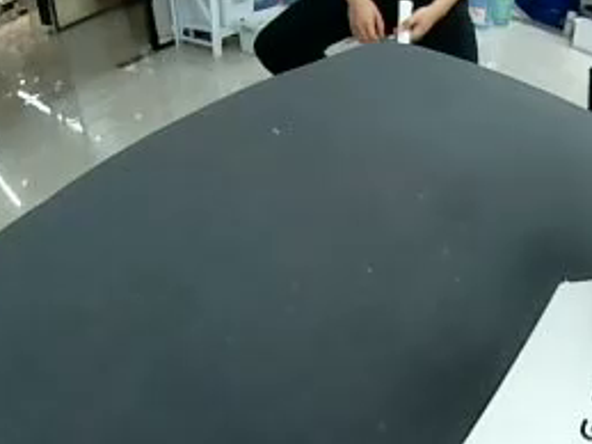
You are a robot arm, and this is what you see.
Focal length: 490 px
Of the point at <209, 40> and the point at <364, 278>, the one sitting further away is the point at <209, 40>.
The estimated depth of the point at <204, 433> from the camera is 280 mm.
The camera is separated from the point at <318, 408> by 287 mm.
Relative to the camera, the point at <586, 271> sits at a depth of 363 mm.
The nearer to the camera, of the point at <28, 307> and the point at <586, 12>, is the point at <28, 307>.
